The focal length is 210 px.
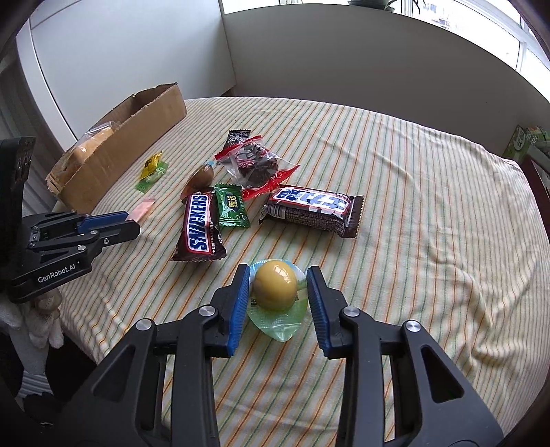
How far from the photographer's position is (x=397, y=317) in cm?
11.2

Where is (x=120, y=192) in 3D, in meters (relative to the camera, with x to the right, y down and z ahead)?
(-0.199, -0.032, 0.216)

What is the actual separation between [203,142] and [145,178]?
8.8cm

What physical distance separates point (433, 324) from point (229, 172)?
222 millimetres

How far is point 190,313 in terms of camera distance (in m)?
0.08

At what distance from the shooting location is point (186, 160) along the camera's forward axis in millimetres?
234

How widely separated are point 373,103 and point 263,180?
629 mm

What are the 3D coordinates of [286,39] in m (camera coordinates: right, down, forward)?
(0.033, -0.576, 0.509)

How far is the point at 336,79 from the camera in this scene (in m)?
0.57

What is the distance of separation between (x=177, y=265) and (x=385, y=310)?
0.16m

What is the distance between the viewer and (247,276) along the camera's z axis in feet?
0.38

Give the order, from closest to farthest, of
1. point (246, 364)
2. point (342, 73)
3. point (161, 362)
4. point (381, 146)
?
point (161, 362) → point (246, 364) → point (381, 146) → point (342, 73)

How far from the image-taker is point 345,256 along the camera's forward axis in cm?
14.5

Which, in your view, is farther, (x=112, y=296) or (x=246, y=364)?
(x=112, y=296)

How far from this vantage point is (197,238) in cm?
14.6

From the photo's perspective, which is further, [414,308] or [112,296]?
[112,296]

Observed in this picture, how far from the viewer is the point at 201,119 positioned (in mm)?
291

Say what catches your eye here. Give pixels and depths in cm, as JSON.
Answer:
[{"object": "green candy wrapper", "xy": [231, 206], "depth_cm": 17.1}, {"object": "brown chocolate bar", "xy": [200, 228], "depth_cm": 15.1}]
